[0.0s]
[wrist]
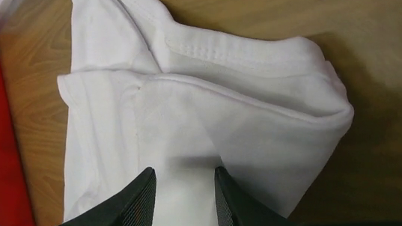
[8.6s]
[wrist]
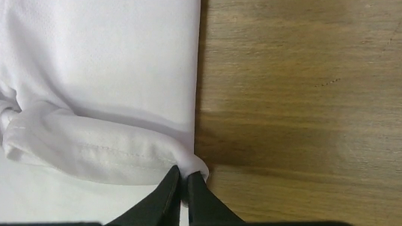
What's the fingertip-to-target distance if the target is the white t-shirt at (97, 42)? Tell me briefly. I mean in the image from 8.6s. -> Something like 7.8 cm.
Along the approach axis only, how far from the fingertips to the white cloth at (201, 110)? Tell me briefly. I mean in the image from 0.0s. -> 1.6 cm from the fingertips.
